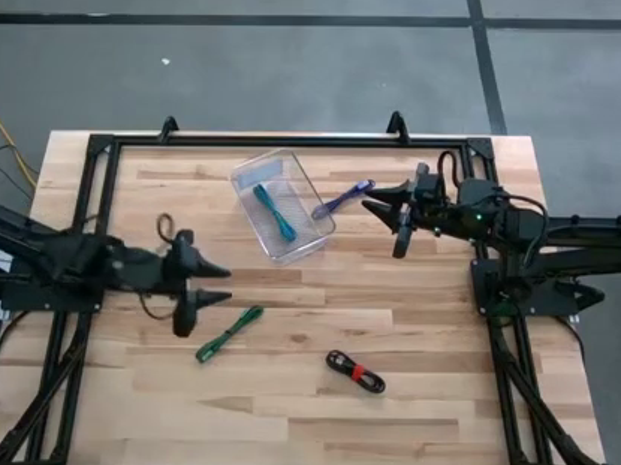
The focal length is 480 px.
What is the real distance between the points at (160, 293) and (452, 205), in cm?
51.2
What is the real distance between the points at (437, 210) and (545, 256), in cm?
29.0
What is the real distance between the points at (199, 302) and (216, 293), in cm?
4.7
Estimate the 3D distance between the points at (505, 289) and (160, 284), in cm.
64.7
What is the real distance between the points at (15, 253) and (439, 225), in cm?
73.3
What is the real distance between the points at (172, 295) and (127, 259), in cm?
13.4
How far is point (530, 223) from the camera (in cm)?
77.4
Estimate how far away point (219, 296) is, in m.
0.822
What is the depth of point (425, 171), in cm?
85.2
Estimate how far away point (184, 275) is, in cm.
76.5
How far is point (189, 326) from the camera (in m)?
0.756
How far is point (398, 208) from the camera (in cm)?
81.1
